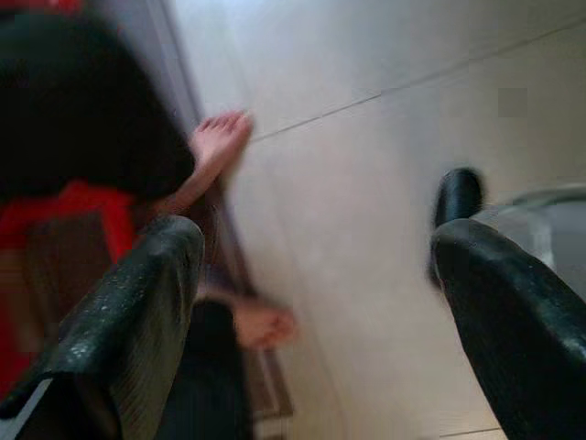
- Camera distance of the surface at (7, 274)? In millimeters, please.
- 757 millimeters.
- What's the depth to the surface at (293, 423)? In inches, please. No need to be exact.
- 27 inches.
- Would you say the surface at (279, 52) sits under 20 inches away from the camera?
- No.
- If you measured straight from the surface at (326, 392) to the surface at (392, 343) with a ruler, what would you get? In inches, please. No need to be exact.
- 6 inches.
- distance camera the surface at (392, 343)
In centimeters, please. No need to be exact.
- 63 centimeters.
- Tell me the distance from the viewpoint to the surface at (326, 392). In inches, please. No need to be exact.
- 26 inches.
